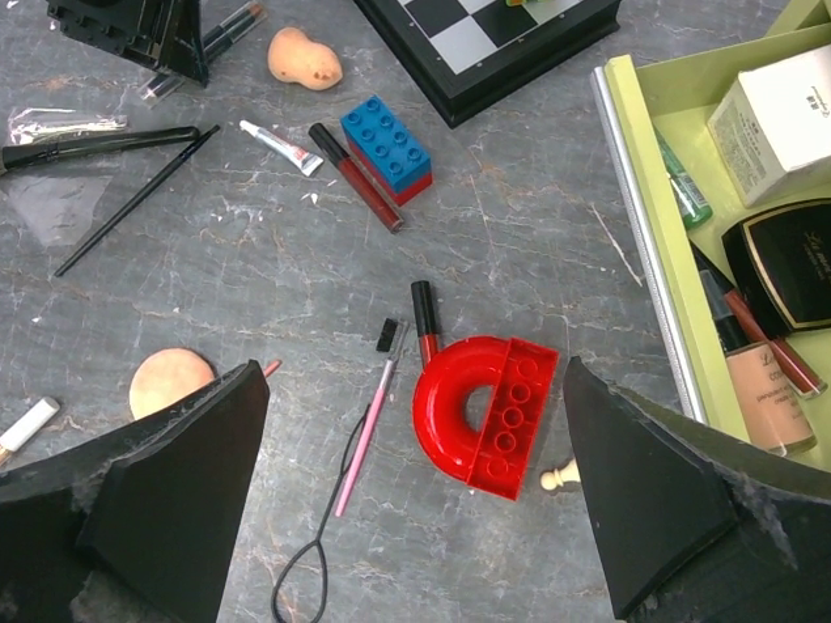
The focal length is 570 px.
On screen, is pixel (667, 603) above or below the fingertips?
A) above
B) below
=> B
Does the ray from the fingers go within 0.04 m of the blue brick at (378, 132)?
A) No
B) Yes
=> A
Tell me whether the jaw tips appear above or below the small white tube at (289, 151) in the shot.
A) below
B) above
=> A
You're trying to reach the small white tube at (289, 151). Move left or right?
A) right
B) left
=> B
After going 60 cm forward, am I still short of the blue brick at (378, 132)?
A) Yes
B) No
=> B
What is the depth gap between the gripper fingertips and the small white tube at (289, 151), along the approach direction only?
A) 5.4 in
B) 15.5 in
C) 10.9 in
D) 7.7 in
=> C
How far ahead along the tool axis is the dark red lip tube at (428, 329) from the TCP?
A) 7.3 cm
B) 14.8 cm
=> B
